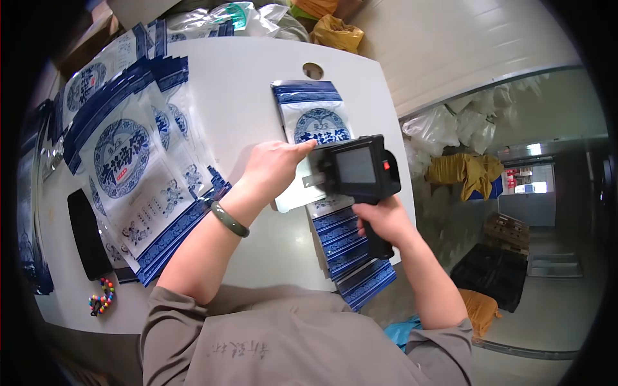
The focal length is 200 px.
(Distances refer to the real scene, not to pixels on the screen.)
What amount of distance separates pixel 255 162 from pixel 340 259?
9.32 inches

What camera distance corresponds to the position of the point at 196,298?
0.696 feet

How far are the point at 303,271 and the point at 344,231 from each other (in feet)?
0.388

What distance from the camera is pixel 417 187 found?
4.856ft

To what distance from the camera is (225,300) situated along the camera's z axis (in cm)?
30.0

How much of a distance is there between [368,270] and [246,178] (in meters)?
0.331

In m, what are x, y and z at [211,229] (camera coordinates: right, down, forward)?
(-0.134, 0.032, 0.232)

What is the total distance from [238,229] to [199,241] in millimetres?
58

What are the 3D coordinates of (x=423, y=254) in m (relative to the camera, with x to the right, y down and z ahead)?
(0.165, 0.075, 0.261)

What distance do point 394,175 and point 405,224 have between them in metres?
0.076

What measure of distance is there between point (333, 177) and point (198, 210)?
0.240 meters

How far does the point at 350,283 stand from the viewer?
40.3 cm

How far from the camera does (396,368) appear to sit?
157 mm

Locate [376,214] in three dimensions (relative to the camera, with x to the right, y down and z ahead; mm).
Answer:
(94, 16, 291)

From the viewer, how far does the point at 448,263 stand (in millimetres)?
1763

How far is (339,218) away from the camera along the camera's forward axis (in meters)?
0.389

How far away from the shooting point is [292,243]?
40.7cm

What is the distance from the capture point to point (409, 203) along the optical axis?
499mm
